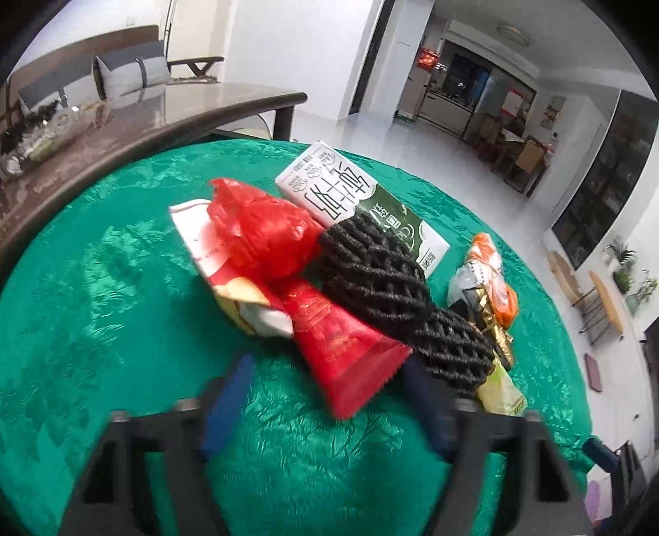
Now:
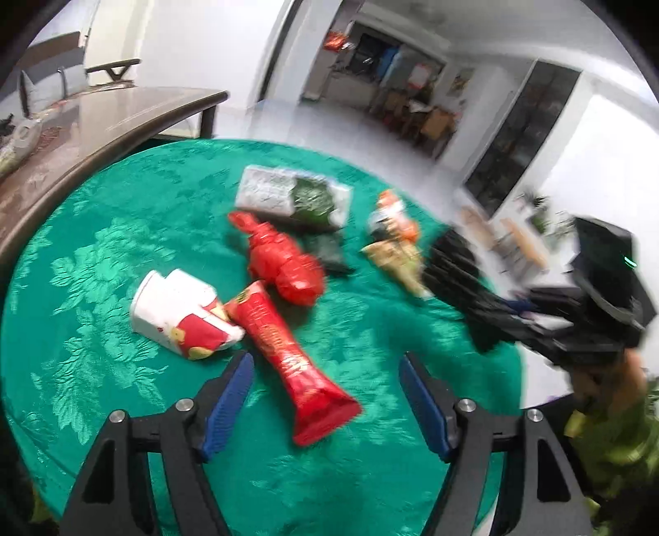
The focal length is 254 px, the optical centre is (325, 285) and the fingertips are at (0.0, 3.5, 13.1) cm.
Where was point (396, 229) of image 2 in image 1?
[491, 301]
